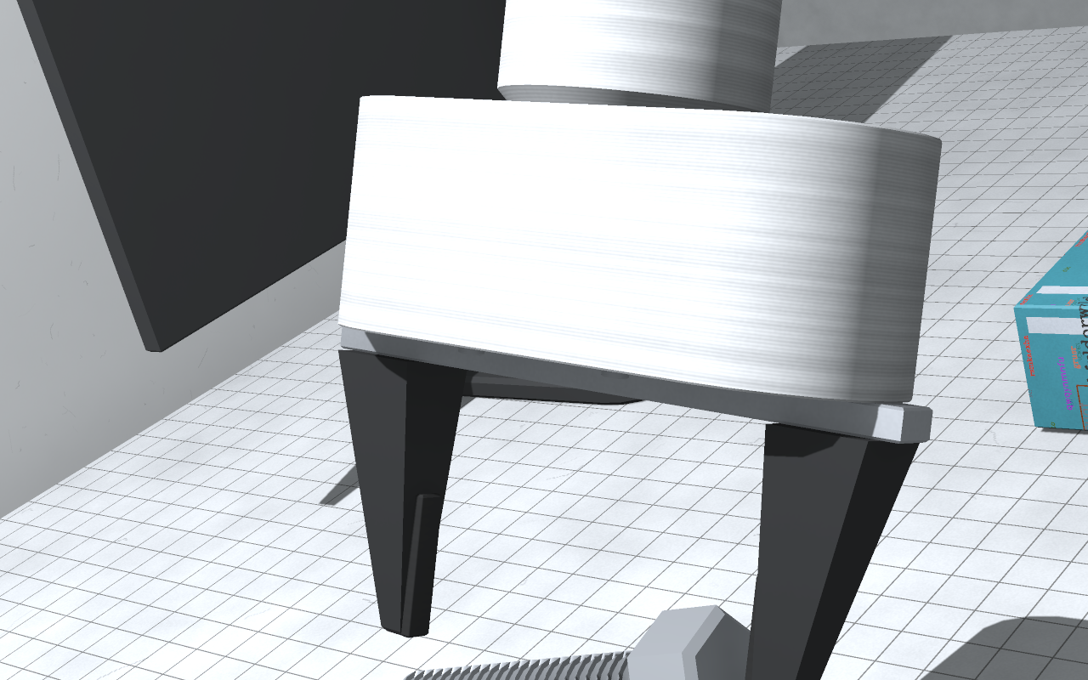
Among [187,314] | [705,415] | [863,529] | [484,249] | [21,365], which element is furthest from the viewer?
[21,365]

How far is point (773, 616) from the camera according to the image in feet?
1.026

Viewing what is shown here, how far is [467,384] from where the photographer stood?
779 mm

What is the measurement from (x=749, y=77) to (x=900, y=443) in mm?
72

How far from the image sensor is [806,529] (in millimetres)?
307

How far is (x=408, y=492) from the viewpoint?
369 mm

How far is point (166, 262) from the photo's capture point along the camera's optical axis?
2.067 ft

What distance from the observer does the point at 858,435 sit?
304 millimetres

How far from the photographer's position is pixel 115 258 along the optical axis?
0.621 metres

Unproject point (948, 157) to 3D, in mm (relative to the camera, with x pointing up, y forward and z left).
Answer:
(91, 910, -202)

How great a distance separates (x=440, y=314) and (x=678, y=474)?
1.109 feet

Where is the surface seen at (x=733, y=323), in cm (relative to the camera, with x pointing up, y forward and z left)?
(0.3, 29.7, -3.1)

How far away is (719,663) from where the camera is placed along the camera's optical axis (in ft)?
1.056

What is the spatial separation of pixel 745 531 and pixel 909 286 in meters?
0.315

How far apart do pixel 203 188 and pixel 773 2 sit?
352 millimetres

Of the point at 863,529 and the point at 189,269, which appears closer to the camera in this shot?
the point at 863,529

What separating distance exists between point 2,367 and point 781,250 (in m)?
0.569

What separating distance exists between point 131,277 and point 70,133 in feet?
0.172

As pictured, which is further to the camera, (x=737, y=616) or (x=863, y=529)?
(x=737, y=616)

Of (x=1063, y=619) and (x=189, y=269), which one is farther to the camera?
(x=189, y=269)

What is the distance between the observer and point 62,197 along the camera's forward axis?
81.1 cm

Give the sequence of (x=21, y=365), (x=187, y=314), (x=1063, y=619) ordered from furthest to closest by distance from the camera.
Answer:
(x=21, y=365) → (x=187, y=314) → (x=1063, y=619)

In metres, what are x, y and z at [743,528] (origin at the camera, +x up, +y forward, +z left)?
(-0.063, 0.614, -0.067)
